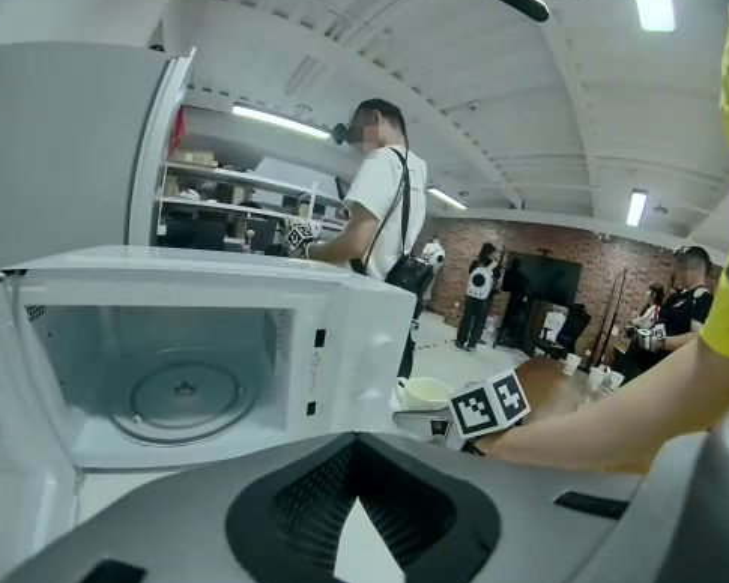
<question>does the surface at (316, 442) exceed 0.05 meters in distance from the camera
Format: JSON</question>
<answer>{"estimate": true}</answer>
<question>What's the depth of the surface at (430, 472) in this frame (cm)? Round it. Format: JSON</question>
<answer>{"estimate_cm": 6}</answer>
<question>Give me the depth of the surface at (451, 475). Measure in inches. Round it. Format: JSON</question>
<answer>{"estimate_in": 2}</answer>
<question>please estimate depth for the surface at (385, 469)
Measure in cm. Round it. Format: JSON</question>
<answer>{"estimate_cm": 7}</answer>
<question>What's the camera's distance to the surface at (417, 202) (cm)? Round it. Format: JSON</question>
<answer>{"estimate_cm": 75}</answer>
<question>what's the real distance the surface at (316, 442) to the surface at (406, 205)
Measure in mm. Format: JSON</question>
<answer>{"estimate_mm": 721}</answer>
